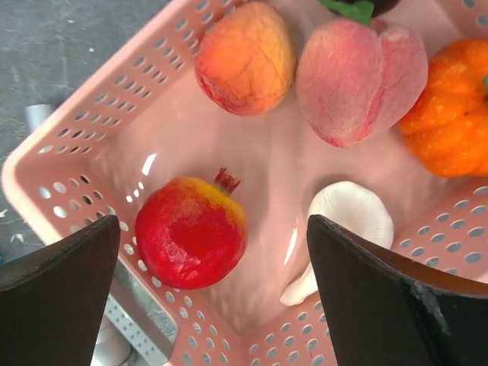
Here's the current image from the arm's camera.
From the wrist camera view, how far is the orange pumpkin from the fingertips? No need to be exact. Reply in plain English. The straight-line distance between the gripper tips and the orange pumpkin is 162 mm.
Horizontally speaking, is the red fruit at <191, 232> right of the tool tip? no
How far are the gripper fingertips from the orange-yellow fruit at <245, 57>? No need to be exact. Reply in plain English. Straight-line range from the fingertips to the orange-yellow fruit at <245, 57>: 94 mm.
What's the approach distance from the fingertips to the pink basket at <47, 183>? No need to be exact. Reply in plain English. The remaining forward travel before the fingers are even with the pink basket is 43 mm.
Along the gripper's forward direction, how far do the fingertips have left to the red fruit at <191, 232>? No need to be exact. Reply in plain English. The approach depth from the fingertips to the red fruit at <191, 232> is about 19 mm.
